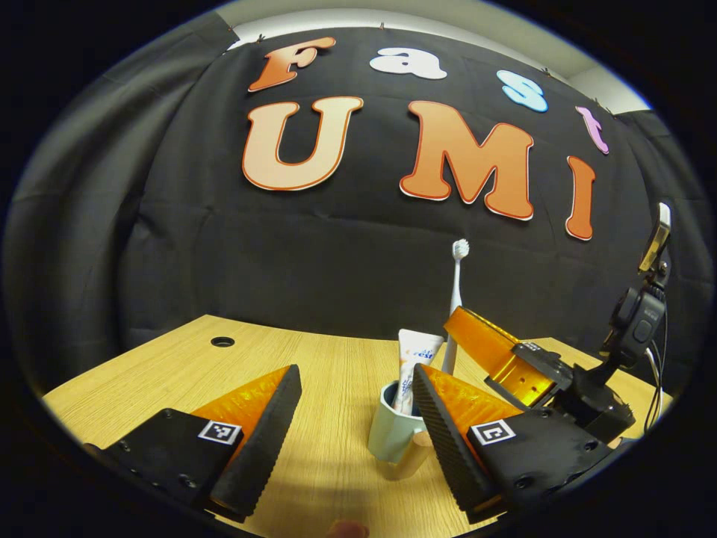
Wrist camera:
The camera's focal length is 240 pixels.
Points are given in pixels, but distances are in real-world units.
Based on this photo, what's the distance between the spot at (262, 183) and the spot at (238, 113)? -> 356 millimeters
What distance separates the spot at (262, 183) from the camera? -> 571 millimeters
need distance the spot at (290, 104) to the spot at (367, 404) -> 878 millimeters
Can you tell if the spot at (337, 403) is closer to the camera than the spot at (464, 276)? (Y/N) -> Y
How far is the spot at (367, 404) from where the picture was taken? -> 350 millimeters
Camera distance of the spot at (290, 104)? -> 538 millimeters
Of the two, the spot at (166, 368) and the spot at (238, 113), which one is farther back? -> the spot at (238, 113)
